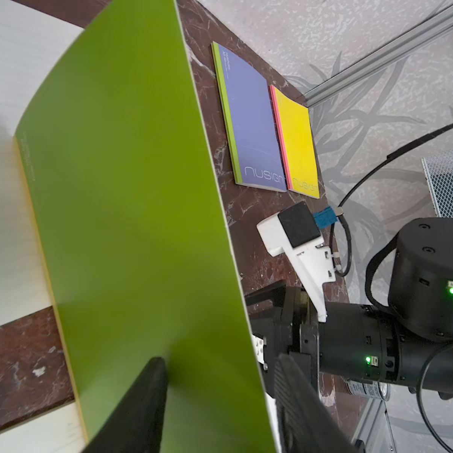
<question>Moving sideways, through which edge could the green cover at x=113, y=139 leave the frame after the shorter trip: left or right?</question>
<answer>left</answer>
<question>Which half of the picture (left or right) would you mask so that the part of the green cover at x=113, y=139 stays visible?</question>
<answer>right</answer>
